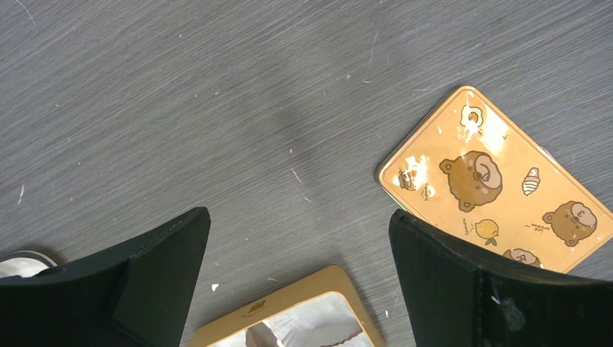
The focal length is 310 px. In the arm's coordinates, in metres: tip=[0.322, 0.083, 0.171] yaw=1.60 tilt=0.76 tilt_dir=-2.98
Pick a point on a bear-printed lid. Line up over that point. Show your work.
Bear-printed lid: pixel (469, 175)
Spot straight below the gripper: (320, 175)
Gap right in the image ≈ 0.134 m
Gap up in the image ≈ 0.003 m
Image right, in the arm's axes = (cos(yaw), sin(yaw)) = (cos(1.60), sin(1.60)) = (-0.029, 1.000)
Image up, in the arm's axes = (-sin(yaw), cos(yaw)) = (-1.000, -0.029)
Move = gap right × image right + gap up × image up = 0.134 × (-0.029, 1.000) + 0.003 × (-1.000, -0.029) = (-0.007, 0.134) m
New position = tip + move = (0.322, 0.083) + (-0.007, 0.134) = (0.315, 0.217) m
Distance to move = √((-0.007)² + 0.134²) = 0.134 m
Already lined up (within 0.02 m)? 0.134 ≥ 0.02, so no
